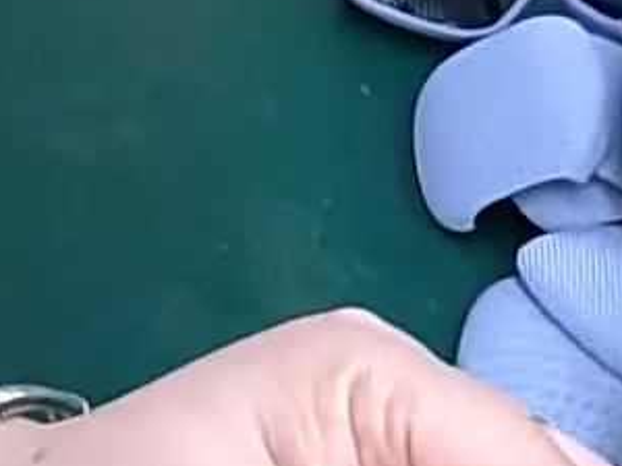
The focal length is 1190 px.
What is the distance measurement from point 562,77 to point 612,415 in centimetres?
13.6

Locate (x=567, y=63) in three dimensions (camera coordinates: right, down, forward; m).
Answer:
(0.096, -0.064, 0.450)

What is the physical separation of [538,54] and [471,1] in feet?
0.260

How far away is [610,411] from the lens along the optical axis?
0.372 meters

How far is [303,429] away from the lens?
0.201m

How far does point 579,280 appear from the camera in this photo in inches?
15.69

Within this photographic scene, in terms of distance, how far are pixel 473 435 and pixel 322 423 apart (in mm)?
25

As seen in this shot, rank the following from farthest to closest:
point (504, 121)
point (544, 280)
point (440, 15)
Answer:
point (440, 15), point (504, 121), point (544, 280)

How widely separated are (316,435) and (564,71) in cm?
28.0

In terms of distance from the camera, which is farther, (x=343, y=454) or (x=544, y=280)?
(x=544, y=280)

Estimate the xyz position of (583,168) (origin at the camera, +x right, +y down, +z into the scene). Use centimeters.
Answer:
(9.5, -2.3, 41.8)

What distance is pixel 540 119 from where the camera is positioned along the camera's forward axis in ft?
1.425

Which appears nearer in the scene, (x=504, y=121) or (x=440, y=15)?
(x=504, y=121)

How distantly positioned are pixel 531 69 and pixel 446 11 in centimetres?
7.4

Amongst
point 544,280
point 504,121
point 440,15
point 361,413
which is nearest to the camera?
point 361,413

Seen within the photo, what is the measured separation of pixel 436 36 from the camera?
503 millimetres

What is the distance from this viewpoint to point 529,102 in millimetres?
443

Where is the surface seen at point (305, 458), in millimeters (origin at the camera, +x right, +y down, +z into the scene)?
(-1, 38, 199)

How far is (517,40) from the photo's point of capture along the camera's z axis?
1.544ft

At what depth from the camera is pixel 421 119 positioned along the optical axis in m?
0.462

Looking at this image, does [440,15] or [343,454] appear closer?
[343,454]

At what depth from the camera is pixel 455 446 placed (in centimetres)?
19.7

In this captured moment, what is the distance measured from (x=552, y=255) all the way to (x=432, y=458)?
221 millimetres
